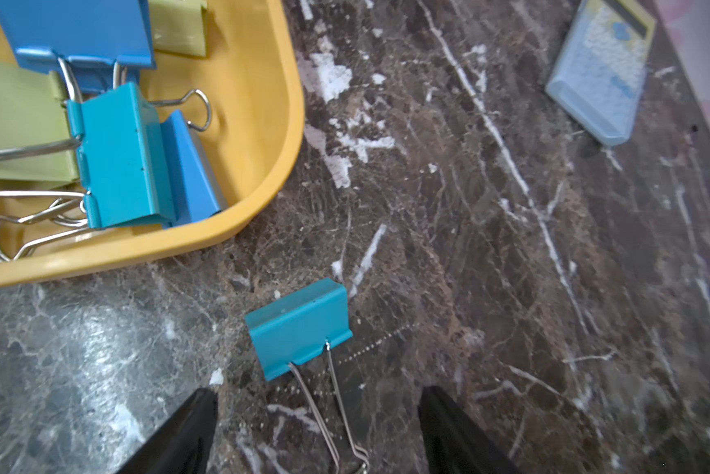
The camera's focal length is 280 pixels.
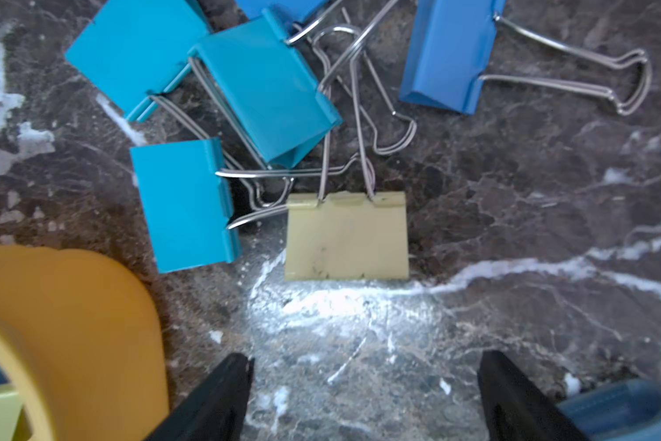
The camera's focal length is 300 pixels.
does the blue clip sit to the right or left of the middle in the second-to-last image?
left

